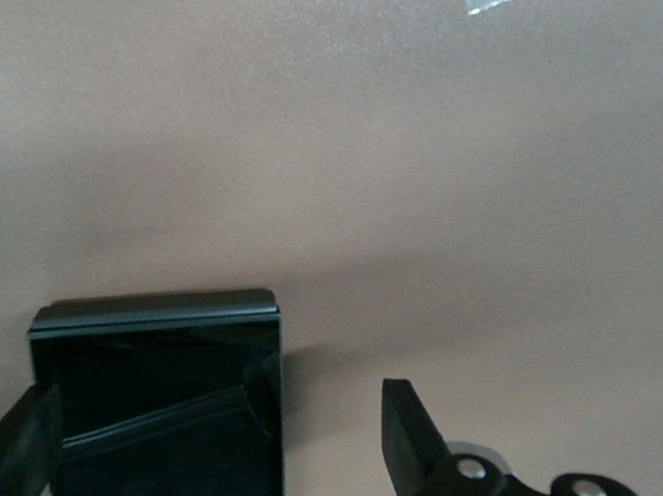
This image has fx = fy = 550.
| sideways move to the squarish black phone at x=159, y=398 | Left 1.9 cm |
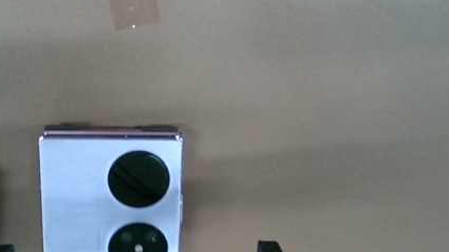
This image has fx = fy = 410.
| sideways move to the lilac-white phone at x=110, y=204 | Left 1.8 cm |
